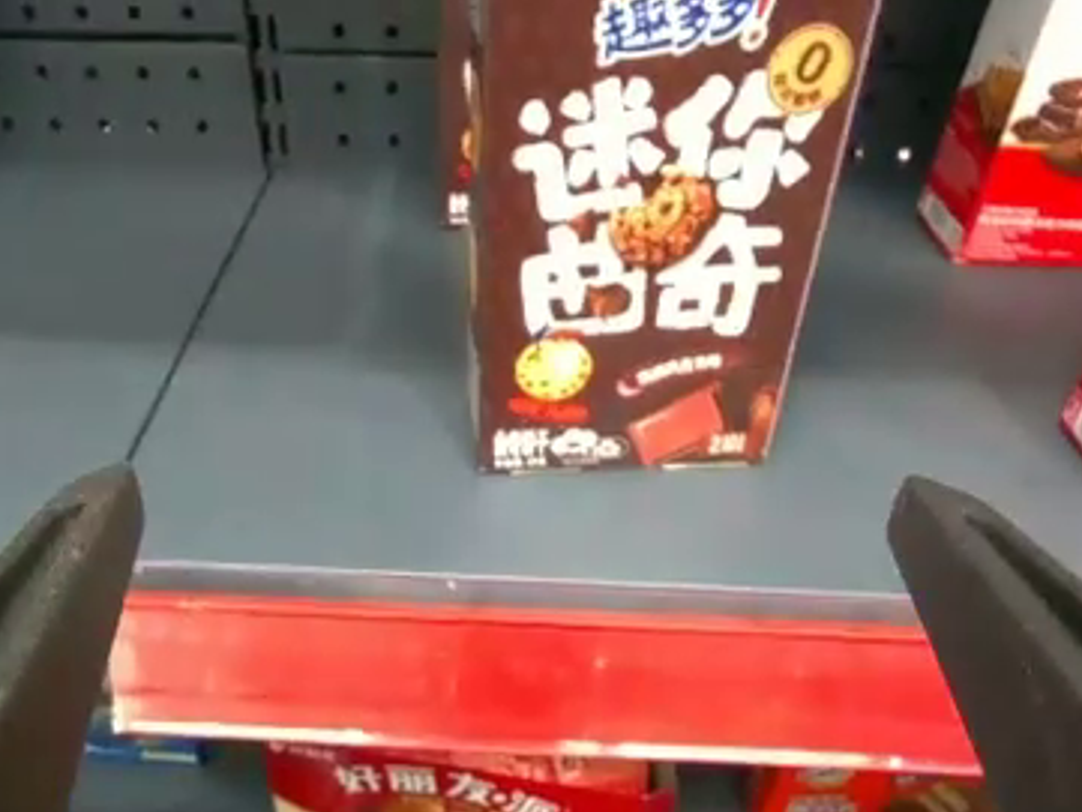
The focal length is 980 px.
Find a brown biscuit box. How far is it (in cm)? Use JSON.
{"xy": [669, 97], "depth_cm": 23.0}
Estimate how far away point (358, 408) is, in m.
0.321
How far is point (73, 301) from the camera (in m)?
0.368
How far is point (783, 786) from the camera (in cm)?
61.9
